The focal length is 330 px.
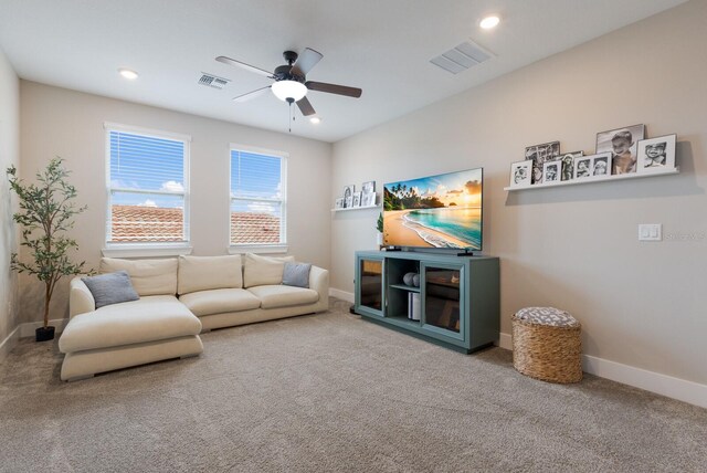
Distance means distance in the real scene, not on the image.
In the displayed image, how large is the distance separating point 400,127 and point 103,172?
3768 millimetres

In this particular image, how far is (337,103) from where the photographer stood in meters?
4.05

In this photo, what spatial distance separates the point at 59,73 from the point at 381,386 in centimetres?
436

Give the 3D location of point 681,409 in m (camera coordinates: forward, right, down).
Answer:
(2.12, 2.11, 1.11)

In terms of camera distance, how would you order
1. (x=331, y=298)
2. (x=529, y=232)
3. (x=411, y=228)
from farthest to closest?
(x=331, y=298)
(x=411, y=228)
(x=529, y=232)

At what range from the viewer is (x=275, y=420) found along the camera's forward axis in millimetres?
1955

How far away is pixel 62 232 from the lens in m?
3.75

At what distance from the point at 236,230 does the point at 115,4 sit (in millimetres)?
3036

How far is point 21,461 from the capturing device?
1582 mm

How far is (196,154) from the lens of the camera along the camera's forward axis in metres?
4.58

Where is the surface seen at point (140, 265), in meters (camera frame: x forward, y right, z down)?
(3.90, -2.52, 0.35)

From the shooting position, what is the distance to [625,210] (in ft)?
8.27

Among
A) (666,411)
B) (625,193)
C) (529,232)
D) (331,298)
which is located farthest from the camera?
(331,298)

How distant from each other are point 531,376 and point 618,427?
676 mm

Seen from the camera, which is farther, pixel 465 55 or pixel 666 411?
pixel 465 55

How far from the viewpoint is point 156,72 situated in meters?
3.34

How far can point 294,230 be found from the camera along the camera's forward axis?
5457 mm

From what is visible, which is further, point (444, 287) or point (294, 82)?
point (444, 287)

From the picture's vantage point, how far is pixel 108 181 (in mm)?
4027

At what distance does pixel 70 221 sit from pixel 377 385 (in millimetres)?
3896

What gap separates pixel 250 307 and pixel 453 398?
8.41ft

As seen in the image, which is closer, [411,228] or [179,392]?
[179,392]

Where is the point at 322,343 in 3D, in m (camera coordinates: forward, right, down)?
(3.34, -0.32, 1.08)
